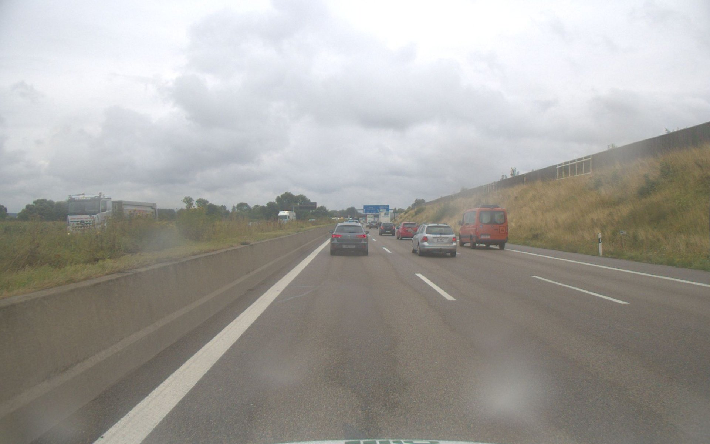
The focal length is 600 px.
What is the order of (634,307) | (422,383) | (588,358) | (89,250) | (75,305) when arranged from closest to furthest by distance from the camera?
(75,305), (422,383), (588,358), (89,250), (634,307)

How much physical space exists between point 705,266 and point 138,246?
2059 cm

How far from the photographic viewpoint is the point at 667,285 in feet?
50.8

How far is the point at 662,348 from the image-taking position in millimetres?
7575

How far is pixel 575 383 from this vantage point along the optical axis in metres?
5.74

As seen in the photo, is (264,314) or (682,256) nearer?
(264,314)

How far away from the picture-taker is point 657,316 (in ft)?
33.8

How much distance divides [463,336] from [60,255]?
5.73 m

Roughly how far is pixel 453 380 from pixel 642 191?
4104cm

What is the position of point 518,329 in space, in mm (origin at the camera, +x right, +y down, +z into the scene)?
(2329, 1567, 8828)

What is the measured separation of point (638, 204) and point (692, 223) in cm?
1031

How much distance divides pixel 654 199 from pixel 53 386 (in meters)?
39.7

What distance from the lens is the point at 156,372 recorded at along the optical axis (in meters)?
5.99

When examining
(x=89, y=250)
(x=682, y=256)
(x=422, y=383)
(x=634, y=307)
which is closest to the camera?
(x=422, y=383)

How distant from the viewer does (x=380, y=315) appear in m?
9.98

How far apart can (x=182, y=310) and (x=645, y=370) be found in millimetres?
5651

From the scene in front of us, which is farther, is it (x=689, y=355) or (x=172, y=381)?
(x=689, y=355)

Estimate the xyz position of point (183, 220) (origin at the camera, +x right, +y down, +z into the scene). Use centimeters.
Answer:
(-488, 5, 1645)

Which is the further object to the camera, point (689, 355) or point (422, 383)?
point (689, 355)

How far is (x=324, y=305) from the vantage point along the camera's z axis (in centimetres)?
1086

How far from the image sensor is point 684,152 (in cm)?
4240

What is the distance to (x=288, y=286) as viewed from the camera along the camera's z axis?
45.6 ft

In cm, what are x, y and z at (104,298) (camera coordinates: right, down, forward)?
(-237, 70, 552)
